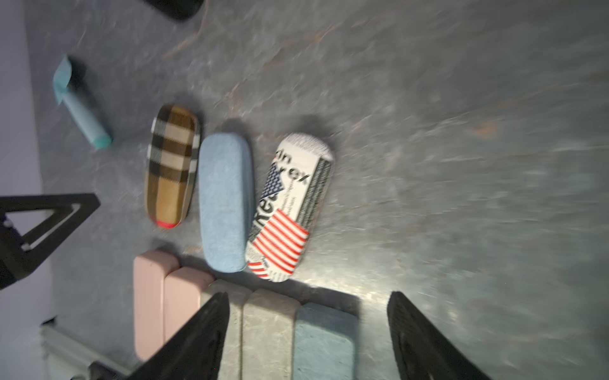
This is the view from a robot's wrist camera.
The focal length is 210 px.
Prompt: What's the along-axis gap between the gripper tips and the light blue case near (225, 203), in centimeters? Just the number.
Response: 15.0

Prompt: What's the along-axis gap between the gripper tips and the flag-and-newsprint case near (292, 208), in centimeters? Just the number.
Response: 11.7

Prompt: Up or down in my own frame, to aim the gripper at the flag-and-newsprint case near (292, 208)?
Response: down

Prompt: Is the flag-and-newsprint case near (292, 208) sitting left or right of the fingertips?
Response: left

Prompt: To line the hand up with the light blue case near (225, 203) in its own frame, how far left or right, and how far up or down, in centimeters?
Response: left 9.4 and down 4.1

